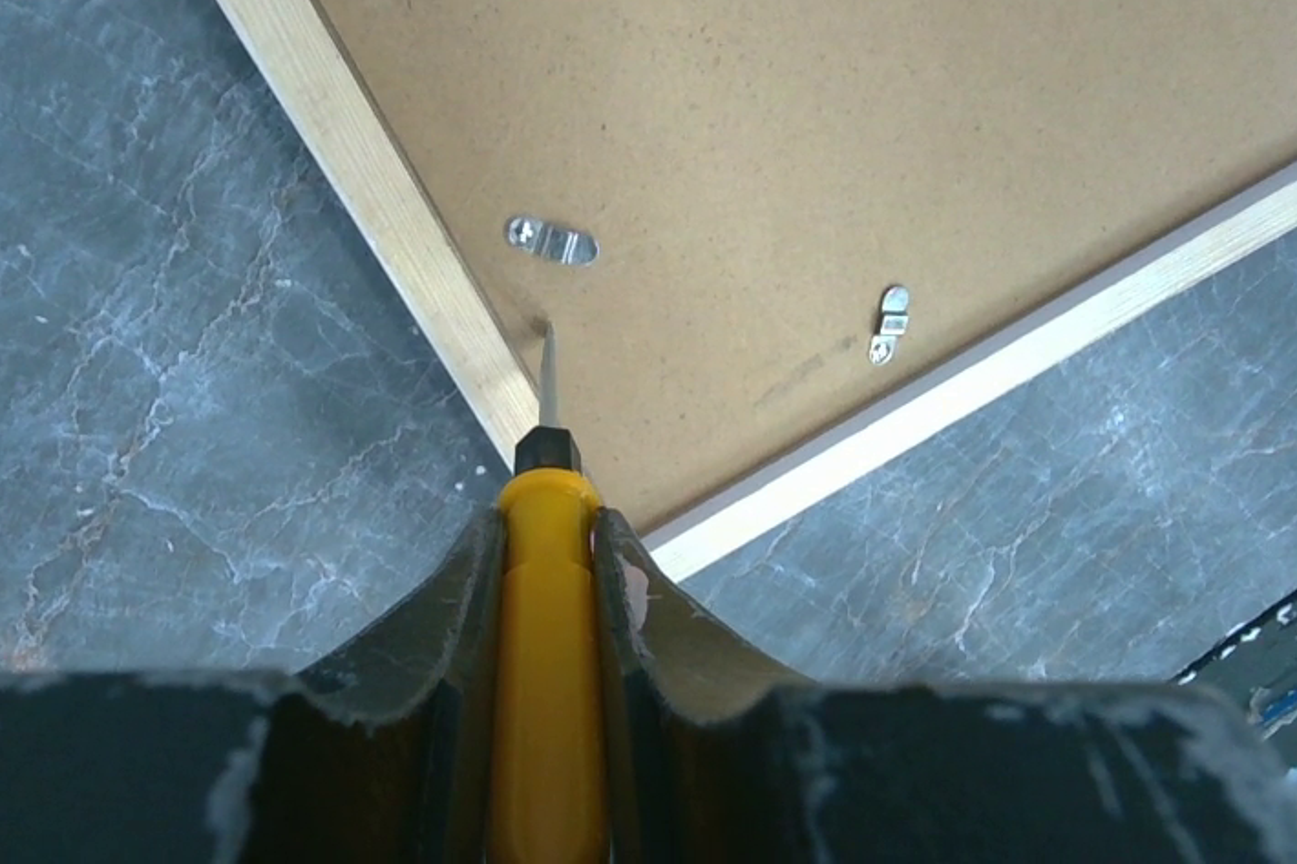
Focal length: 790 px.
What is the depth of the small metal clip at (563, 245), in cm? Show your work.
Actual span ≈ 2.3 cm
Opposite edges: (506, 228), (597, 255)
Span in the image = √((597 - 506)² + (255 - 228)²) = 95 px
Depth = focal length × actual span / span in the image = 790 × 2.3 / 95 = 19.1 cm
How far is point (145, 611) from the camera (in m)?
0.217
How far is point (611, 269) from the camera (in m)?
0.198
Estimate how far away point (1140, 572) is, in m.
0.310
